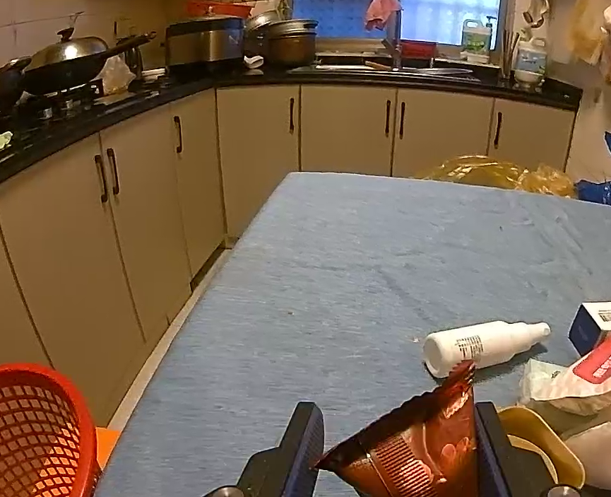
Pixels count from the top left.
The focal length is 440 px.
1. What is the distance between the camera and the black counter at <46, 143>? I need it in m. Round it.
0.84 meters
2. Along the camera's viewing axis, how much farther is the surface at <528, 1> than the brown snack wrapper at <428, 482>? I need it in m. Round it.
1.56 meters
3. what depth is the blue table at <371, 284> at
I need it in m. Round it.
0.38 meters
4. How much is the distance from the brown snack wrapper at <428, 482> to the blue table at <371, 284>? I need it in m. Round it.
0.28 meters
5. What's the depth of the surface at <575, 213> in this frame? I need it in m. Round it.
0.53 meters
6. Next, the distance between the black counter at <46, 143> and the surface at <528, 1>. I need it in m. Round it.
2.03 meters
